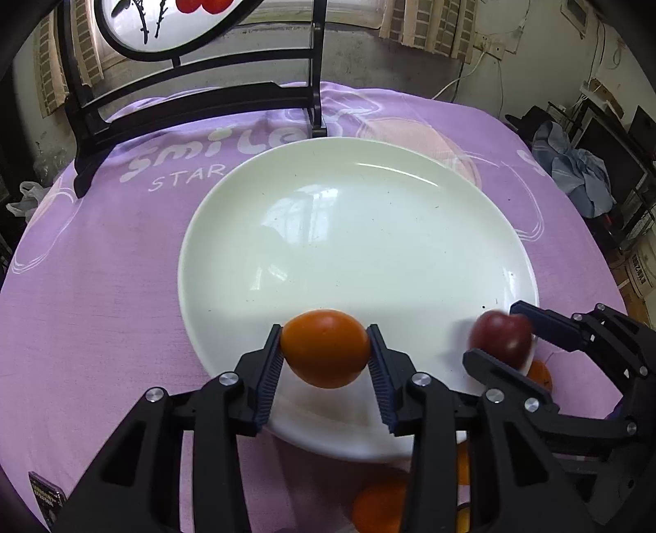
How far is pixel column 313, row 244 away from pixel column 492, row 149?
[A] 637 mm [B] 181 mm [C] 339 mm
[C]

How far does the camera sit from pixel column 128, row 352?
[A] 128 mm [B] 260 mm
[A]

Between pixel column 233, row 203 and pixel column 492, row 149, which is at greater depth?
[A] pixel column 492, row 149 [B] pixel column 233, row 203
[A]

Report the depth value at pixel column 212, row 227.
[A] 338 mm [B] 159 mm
[B]

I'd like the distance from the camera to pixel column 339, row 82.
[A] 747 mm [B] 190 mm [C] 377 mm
[A]

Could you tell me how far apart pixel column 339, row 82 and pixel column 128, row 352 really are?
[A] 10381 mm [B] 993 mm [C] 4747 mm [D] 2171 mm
[B]

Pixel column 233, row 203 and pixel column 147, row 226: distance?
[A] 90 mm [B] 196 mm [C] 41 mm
[A]

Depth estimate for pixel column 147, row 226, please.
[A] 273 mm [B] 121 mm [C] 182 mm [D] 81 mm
[C]

